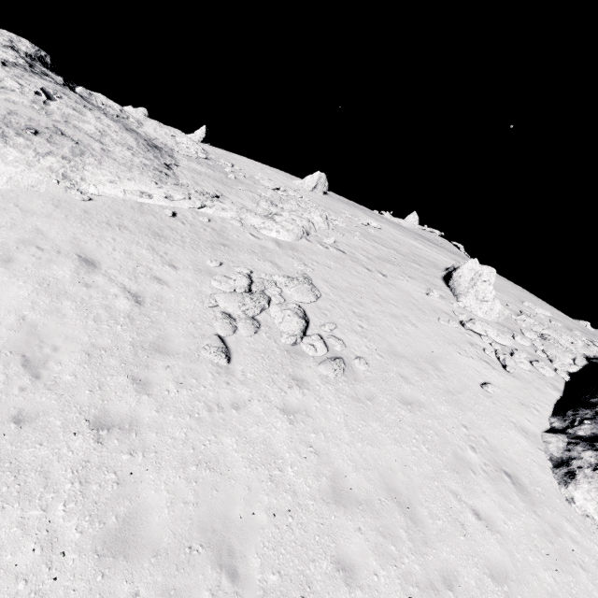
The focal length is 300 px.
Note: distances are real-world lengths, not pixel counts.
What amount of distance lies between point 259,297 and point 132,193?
909 cm

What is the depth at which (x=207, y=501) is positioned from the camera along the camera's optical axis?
229 inches

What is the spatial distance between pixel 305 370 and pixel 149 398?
4.42m

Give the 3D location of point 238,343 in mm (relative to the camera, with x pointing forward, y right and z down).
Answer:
(9312, -1877, 1382)

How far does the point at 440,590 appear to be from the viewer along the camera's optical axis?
6051mm

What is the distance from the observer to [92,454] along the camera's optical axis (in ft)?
18.8

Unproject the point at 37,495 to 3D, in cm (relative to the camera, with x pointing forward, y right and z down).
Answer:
(502, -439, 330)

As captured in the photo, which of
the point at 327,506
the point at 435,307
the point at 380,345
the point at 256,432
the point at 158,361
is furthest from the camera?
the point at 435,307

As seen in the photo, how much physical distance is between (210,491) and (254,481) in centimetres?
92

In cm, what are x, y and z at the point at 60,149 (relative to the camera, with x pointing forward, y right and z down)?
(1376, -1098, -690)

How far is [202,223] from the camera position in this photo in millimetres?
15195

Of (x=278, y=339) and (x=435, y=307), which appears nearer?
(x=278, y=339)

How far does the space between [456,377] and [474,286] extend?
8.28 m

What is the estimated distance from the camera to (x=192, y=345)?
8.62 m

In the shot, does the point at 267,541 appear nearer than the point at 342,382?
Yes

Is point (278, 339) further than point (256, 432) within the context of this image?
Yes

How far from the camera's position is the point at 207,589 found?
4.91m

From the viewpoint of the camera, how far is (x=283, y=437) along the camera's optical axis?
7371 mm

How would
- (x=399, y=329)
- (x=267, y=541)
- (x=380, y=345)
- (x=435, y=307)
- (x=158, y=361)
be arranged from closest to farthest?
(x=267, y=541) < (x=158, y=361) < (x=380, y=345) < (x=399, y=329) < (x=435, y=307)

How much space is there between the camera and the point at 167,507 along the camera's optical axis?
552 cm

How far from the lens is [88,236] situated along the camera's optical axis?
10.9 metres

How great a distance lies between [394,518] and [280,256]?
1149 cm

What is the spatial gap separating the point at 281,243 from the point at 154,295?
28.0 ft
